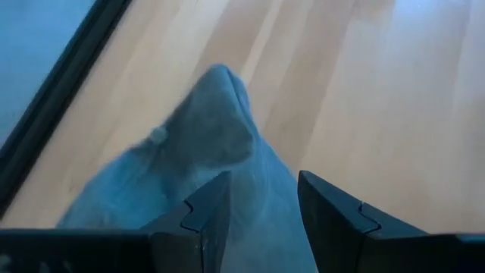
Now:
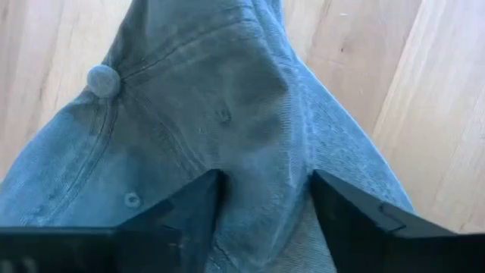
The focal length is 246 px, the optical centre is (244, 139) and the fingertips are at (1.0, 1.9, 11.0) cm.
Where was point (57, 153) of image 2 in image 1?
[119, 173]
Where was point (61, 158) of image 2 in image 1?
[122, 176]
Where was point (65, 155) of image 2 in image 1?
[124, 175]
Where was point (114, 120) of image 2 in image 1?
[156, 157]
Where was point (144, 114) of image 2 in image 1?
[176, 154]
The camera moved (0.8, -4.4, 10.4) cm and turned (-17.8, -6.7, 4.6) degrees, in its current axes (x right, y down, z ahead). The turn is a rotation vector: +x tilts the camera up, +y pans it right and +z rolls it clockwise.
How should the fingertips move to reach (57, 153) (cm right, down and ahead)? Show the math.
Same point in image 1: (119, 173)
Lens distortion: small
Without the rotation = (119, 173) rotated by (17.8, 6.7, -4.6) degrees = (153, 105)
Shift in x = 153 - 57 = 96 px
Pixels from centre = 153 - 244 = -91 px
Depth = (focal length * move right - pixels from centre * move ahead) / shift = (246 * 0.8 - (-91) * 10.4) / 96 = (196.8 - (-946.4)) / 96 = 1143.2 / 96 = 11.9 cm
Right of the camera: about -9.2 cm
Down from the camera: about 0.7 cm
From the fingertips = (right, down, depth) - fingertips = (-9.2, 0.7, 11.9) - (1.0, 1.9, 11.0) = (-10.2, -1.2, 0.9) cm
Between the fingers? no
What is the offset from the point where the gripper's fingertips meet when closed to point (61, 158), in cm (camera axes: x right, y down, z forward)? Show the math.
Same point in image 1: (122, 176)
Lens distortion: small
Without the rotation = (122, 176) rotated by (17.8, 6.7, -4.6) degrees = (157, 107)
Shift in x = 157 - 61 = 96 px
Pixels from centre = 157 - 244 = -87 px
Depth = (focal length * move right - pixels from centre * move ahead) / shift = (246 * 0.8 - (-87) * 10.4) / 96 = (196.8 - (-904.8)) / 96 = 1101.6 / 96 = 11.5 cm
Right of the camera = (x - centre x) * depth / focal length = (61 - 244) * 11.5 / 246 = -8.6 cm
Down from the camera = (y - centre y) * depth / focal length = (158 - 139) * 11.5 / 246 = 0.9 cm
From the fingertips = (right, down, depth) - fingertips = (-8.6, 0.9, 11.5) - (1.0, 1.9, 11.0) = (-9.6, -1.0, 0.5) cm
Between the fingers? no
